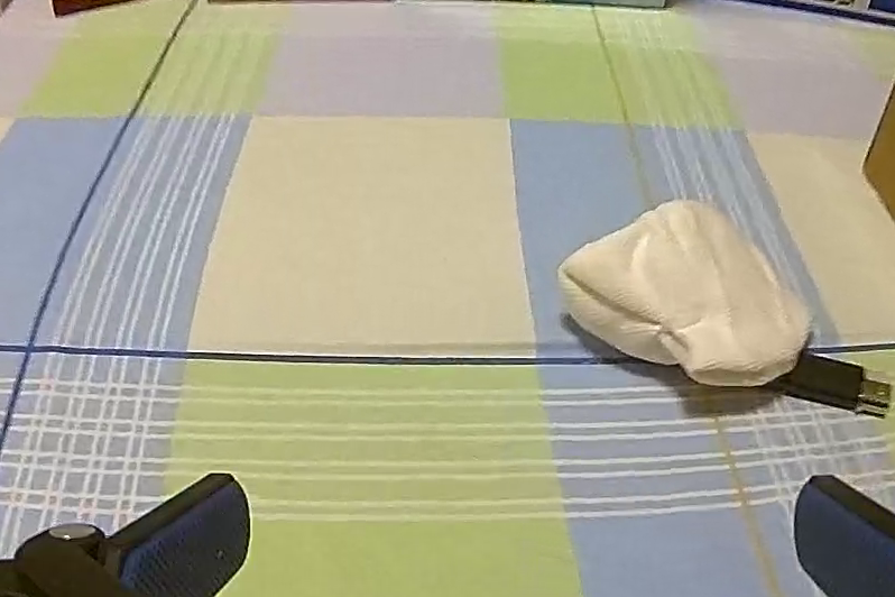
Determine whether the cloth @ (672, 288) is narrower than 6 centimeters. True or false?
False
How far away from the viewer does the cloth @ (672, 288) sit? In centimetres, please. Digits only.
33.0
